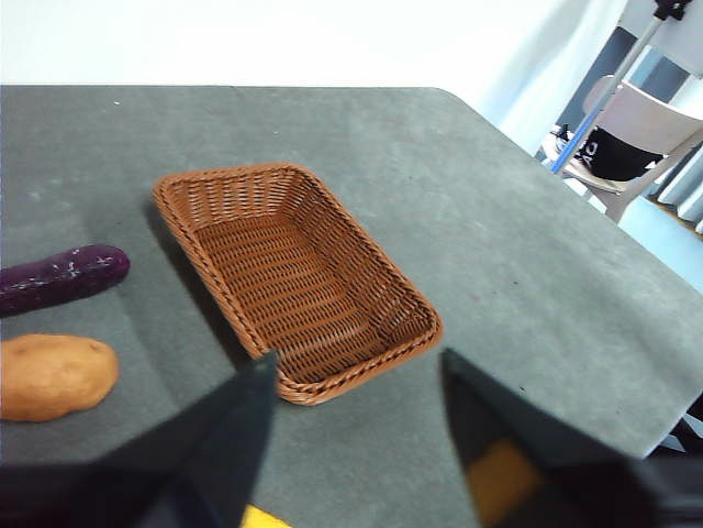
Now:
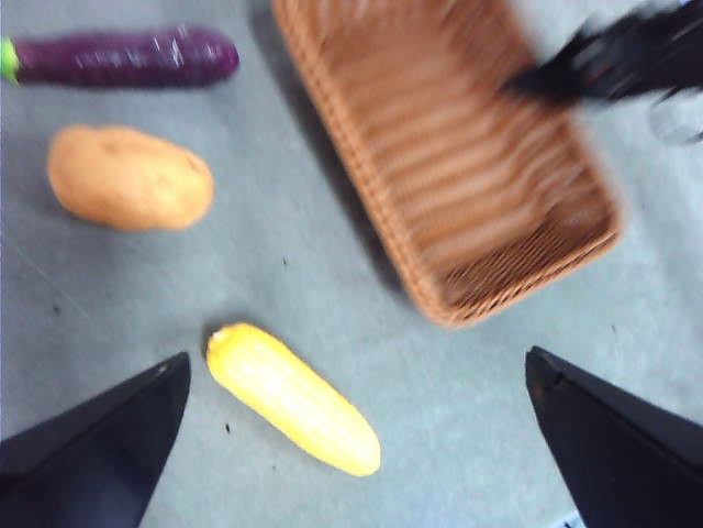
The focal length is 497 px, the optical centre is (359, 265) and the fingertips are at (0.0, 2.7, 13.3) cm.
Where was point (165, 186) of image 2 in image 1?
[71, 370]
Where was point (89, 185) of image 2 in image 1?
[5, 386]
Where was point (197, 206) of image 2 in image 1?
[103, 380]
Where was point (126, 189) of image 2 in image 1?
[37, 381]
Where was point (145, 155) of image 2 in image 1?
[51, 349]
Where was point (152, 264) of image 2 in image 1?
[73, 446]
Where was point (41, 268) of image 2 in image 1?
out of view
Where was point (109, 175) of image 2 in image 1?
[20, 372]
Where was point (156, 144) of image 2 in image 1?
[60, 338]
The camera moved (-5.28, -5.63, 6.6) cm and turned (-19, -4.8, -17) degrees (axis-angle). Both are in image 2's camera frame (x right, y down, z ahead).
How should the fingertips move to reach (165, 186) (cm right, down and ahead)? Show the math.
Match in image 1: (71, 370)
Lens distortion: small
Without the rotation = (71, 370) rotated by (19, 4.8, 17) degrees = (127, 125)
Disparity in y = 125 − 186 = -61 px
Pixels from centre = 125 − 265 = -140 px
Depth = (focal length × move down − pixels from centre × move ahead) ÷ disparity = (497 × (-5.63) − (-140) × 6.6) ÷ (-61) = (-2798.11 − (-924)) ÷ (-61) = -1874.11 ÷ (-61) = 30.7 cm
Right of the camera = (x − centre x) × depth ÷ focal length = (165 − 359) × 30.7 ÷ 497 = -12.0 cm
Down from the camera = (y − centre y) × depth ÷ focal length = (186 − 265) × 30.7 ÷ 497 = -4.9 cm
From the fingertips = (right, down, depth) − fingertips = (-12.0, -4.9, 30.7) − (0.0, 2.7, 13.3) = (-12.0, -7.6, 17.4) cm
Between the fingers? no
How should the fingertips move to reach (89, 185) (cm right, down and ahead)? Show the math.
Match in image 1: (5, 386)
Lens distortion: small
Without the rotation = (5, 386) rotated by (19, 4.8, 17) degrees = (66, 121)
Disparity in y = 121 − 185 = -64 px
Pixels from centre = 121 − 265 = -144 px
Depth = (focal length × move down − pixels from centre × move ahead) ÷ disparity = (497 × (-5.63) − (-144) × 6.6) ÷ (-64) = (-2798.11 − (-950.4)) ÷ (-64) = -1847.71 ÷ (-64) = 28.9 cm
Right of the camera = (x − centre x) × depth ÷ focal length = (89 − 359) × 28.9 ÷ 497 = -15.7 cm
Down from the camera = (y − centre y) × depth ÷ focal length = (185 − 265) × 28.9 ÷ 497 = -4.7 cm
From the fingertips = (right, down, depth) − fingertips = (-15.7, -4.7, 28.9) − (0.0, 2.7, 13.3) = (-15.7, -7.4, 15.6) cm
Between the fingers? no
